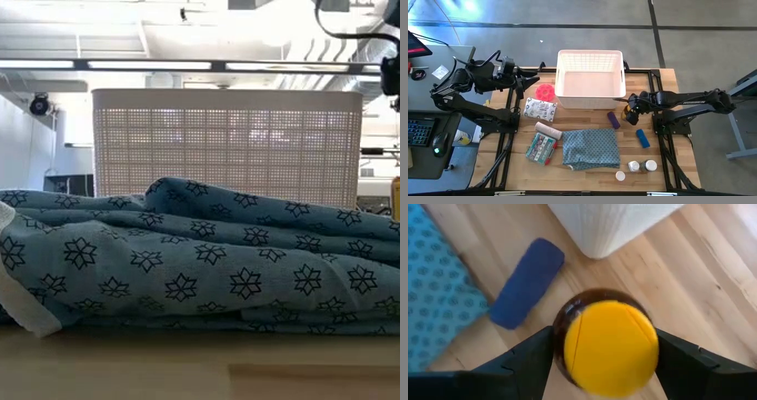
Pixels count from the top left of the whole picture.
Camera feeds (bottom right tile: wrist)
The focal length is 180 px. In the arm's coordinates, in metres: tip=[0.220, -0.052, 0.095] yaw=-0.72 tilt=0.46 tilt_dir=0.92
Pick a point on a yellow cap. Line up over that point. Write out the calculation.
Yellow cap: at (610, 340)
Spot straight below the gripper: (603, 332)
Error right in the image ≈ 0.002 m
Error up in the image ≈ -0.002 m
Image right, in the arm's axes = (cos(yaw), sin(yaw)) = (cos(-0.72), sin(-0.72)) = (0.752, -0.659)
Image up, in the arm's axes = (-sin(yaw), cos(yaw)) = (0.659, 0.752)
Move = error right · image right + error up · image up = 0.002 · (0.752, -0.659) + (-0.002) · (0.659, 0.752) = (0.000, -0.003) m
New position = tip + move = (0.220, -0.052) + (0.000, -0.003) = (0.220, -0.055) m
Distance to move = √(0.000² + (-0.003)²) = 0.003 m
Lined up to begin with (within 0.02 m)? 0.003 < 0.02, so yes
